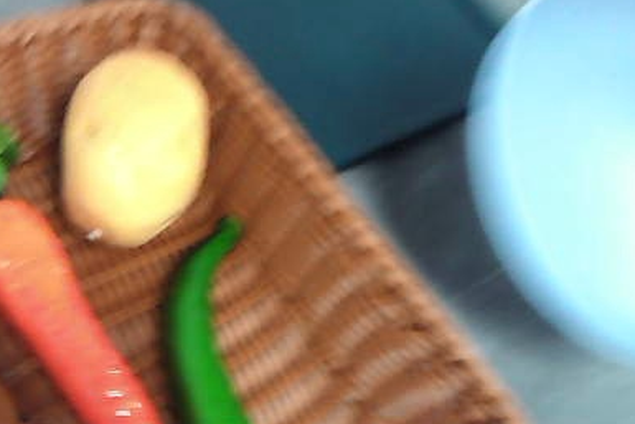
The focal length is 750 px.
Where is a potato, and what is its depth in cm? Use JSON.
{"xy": [132, 144], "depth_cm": 31.0}
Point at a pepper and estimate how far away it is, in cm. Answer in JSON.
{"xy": [220, 406], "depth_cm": 29.9}
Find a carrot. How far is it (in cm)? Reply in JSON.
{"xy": [55, 325], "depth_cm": 29.1}
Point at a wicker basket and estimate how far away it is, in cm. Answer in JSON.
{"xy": [343, 281], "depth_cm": 34.3}
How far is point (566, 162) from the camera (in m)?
0.37
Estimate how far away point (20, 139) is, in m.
0.35
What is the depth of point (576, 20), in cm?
35.9
